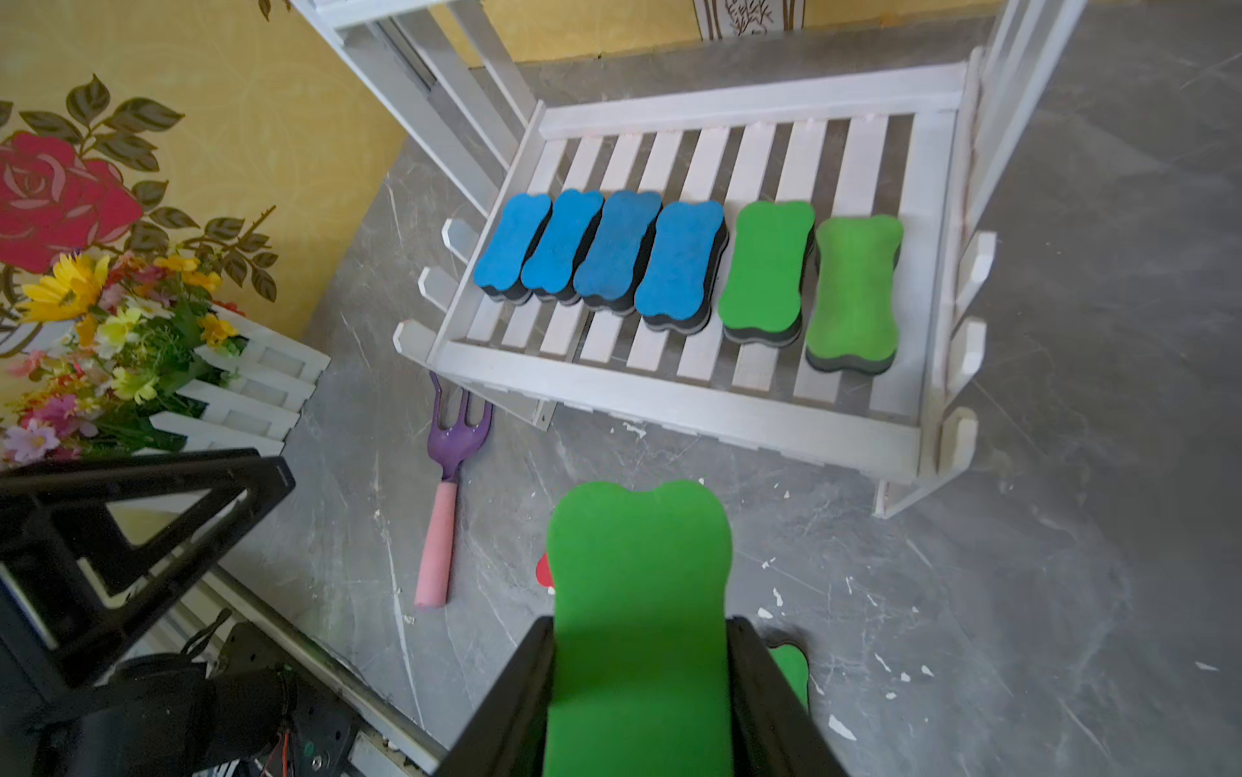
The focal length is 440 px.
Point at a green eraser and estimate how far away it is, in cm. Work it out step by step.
Location: (851, 333)
Endpoints: (850, 368), (860, 218)
Size in the image = √((860 - 850)² + (368 - 218)²) = 150 px
Real size ≈ 7.0 cm
Distance = focal length · real size / size in the image = 440 · 7.0 / 150 = 20.5 cm
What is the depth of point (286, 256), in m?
0.61
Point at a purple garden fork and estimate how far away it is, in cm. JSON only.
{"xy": [455, 443], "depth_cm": 43.8}
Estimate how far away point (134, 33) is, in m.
0.46
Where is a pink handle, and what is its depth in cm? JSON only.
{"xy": [437, 548], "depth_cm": 39.2}
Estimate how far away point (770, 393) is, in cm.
22.1
